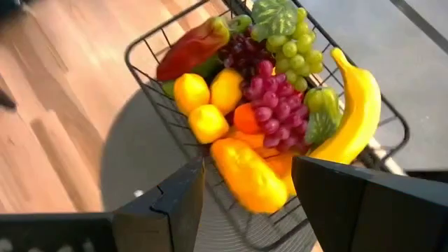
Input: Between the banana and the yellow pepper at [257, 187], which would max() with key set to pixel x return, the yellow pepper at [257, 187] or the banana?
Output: The banana
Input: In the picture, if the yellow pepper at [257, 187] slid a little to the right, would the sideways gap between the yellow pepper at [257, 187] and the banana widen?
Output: No
